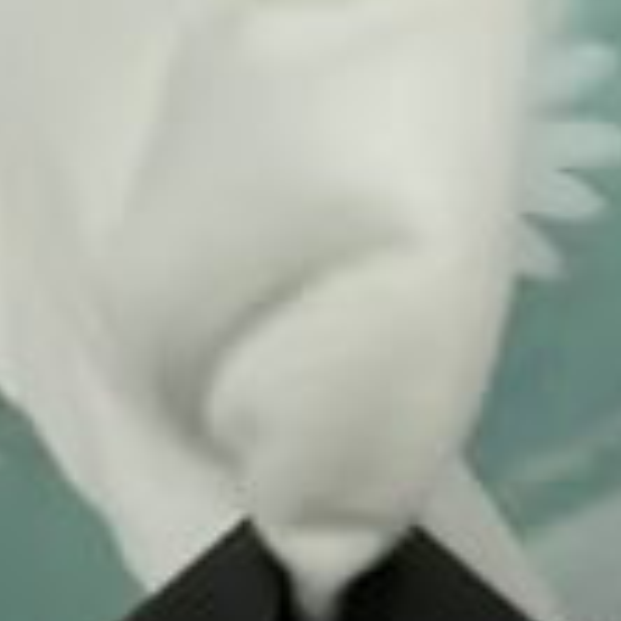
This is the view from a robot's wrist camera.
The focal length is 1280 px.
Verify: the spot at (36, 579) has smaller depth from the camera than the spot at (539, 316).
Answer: No
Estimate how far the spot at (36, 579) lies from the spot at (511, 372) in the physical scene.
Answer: 178mm
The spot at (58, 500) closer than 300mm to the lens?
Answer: No
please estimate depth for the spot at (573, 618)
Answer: 398mm
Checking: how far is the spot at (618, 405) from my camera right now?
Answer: 374mm
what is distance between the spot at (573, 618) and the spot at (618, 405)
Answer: 72mm
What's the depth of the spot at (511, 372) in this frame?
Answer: 377mm
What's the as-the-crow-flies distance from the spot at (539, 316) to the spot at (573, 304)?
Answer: 10mm
